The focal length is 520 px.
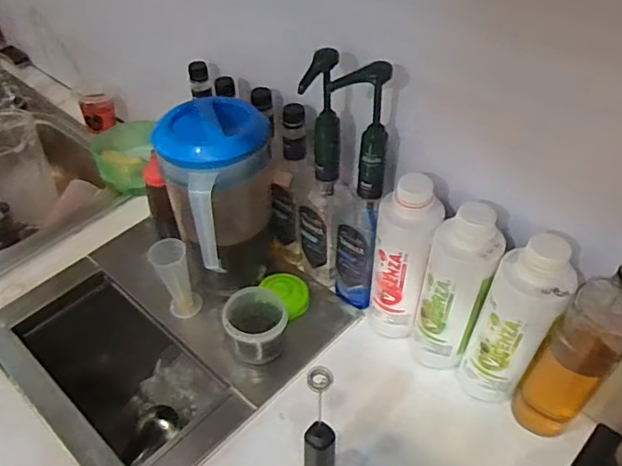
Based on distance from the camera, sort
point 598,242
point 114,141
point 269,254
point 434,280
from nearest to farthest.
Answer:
point 598,242, point 434,280, point 269,254, point 114,141

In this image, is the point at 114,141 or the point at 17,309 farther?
the point at 114,141

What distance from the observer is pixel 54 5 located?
1.304 metres

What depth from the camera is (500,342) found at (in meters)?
0.617

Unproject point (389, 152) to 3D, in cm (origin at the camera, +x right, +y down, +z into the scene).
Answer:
(9.8, -10.0, 68.8)

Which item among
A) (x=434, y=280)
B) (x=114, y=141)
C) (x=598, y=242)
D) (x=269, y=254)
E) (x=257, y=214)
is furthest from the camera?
(x=114, y=141)

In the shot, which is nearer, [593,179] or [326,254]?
[593,179]

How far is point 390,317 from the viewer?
2.474ft

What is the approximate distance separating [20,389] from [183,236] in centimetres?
32.5

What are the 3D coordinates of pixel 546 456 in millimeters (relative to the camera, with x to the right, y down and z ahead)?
(295, 283, 654)

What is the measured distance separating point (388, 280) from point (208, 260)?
0.242m

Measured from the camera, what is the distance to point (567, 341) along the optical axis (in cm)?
57.8

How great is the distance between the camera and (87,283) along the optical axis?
34.54 inches

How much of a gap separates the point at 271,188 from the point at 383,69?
25.9 centimetres

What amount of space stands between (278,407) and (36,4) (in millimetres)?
1187

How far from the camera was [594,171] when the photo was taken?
1.910 feet

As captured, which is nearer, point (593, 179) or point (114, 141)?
point (593, 179)

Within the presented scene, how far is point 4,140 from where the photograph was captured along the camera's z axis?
3.779 ft

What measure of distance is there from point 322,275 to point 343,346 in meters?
0.132

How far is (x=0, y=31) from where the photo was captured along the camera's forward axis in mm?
1559

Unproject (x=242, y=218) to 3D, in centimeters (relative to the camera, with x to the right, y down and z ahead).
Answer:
(-9.9, -1.8, 74.9)

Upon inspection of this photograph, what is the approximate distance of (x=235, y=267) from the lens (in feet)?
2.659

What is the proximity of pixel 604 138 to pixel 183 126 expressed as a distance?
1.622 ft
